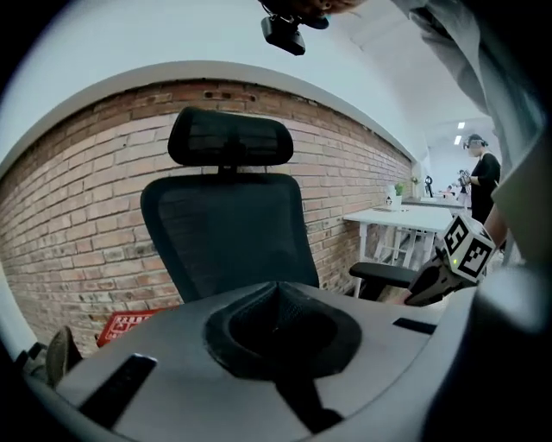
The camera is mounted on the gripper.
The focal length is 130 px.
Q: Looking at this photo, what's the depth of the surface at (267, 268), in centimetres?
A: 39.7 cm
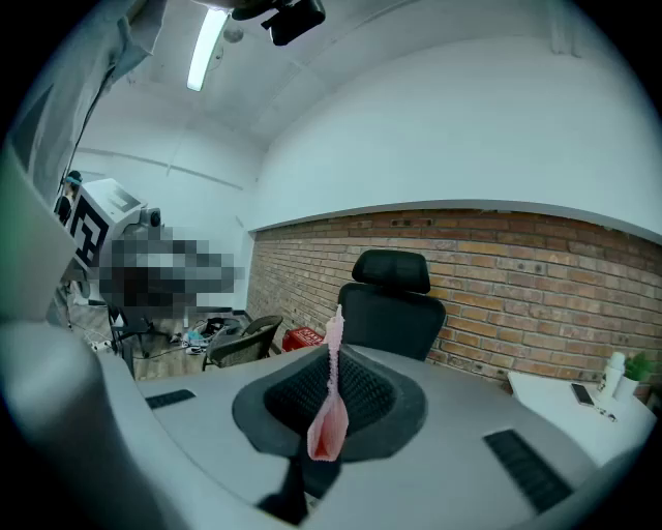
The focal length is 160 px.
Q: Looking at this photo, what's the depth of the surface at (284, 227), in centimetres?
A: 182.1 cm
